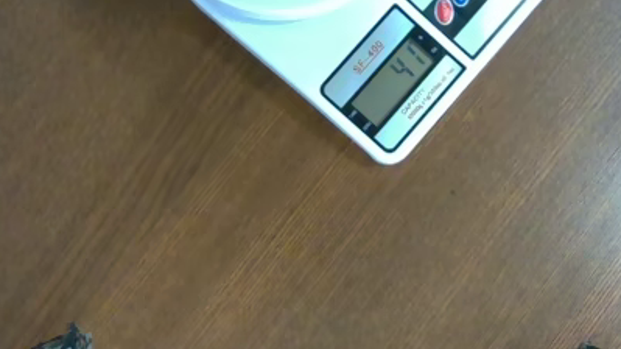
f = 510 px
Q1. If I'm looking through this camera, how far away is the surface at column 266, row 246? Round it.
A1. 30 centimeters.

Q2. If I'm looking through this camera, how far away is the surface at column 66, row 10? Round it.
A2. 33 centimeters.

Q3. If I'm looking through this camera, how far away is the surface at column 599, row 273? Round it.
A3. 28 centimeters.

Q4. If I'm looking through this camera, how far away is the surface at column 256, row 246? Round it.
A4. 30 centimeters.

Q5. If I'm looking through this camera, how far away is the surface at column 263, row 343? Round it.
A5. 29 centimeters.

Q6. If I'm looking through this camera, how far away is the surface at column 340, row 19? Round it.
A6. 29 centimeters.

